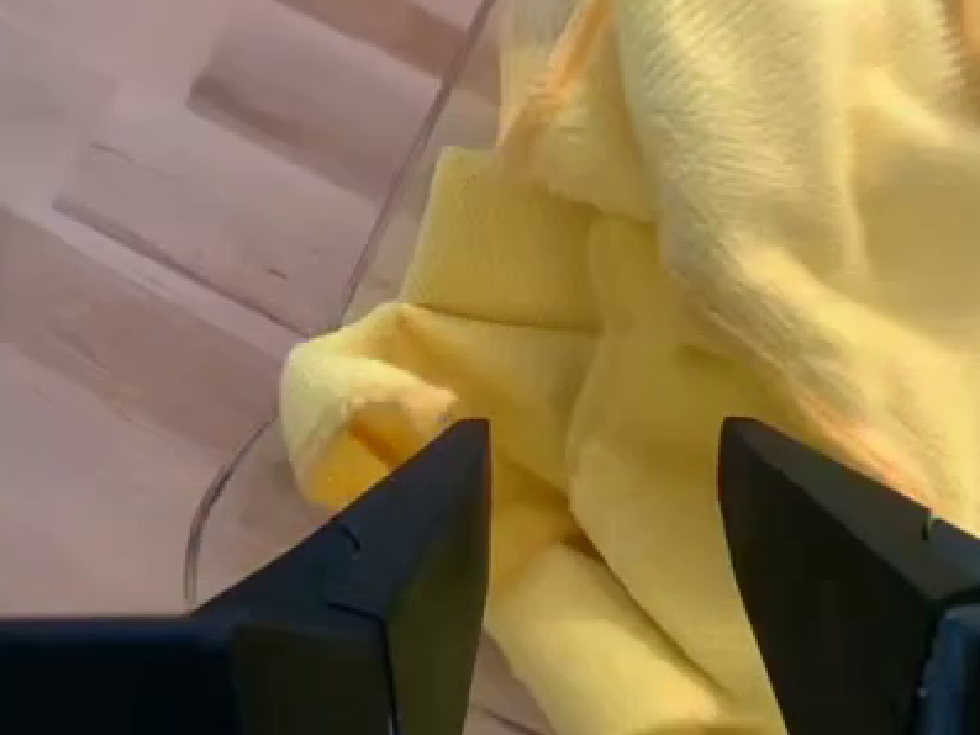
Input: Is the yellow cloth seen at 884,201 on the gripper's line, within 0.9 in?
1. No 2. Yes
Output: 1
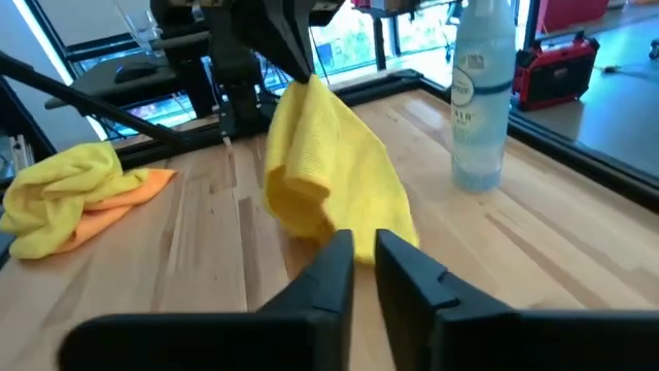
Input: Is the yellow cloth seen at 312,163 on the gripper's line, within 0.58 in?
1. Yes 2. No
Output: 2
